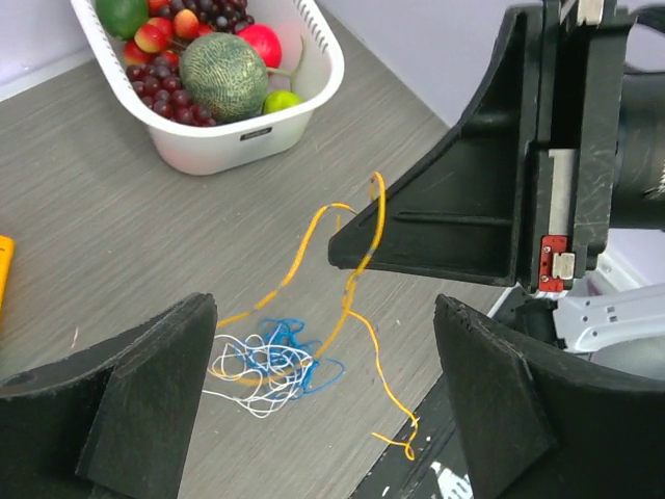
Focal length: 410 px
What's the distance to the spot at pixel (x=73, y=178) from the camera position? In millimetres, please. 545 millimetres
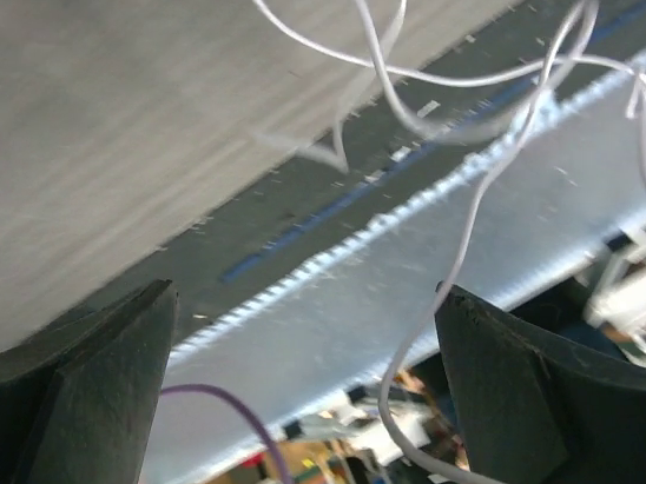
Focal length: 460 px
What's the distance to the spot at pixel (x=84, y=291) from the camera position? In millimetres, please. 259 millimetres
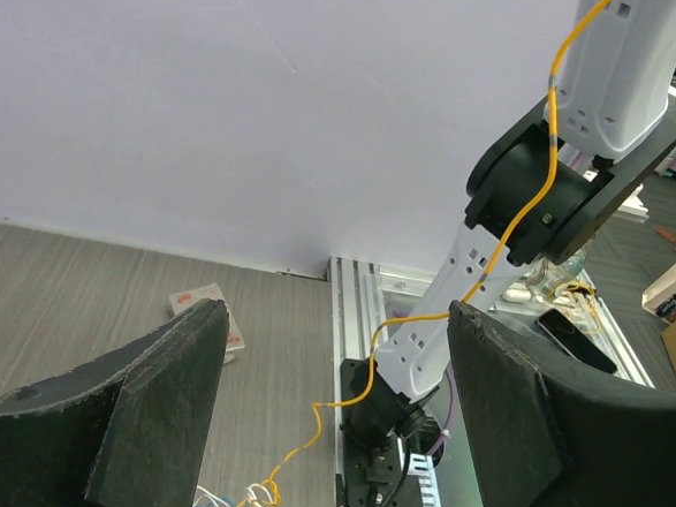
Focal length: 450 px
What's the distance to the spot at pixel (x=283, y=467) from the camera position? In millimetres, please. 514 millimetres
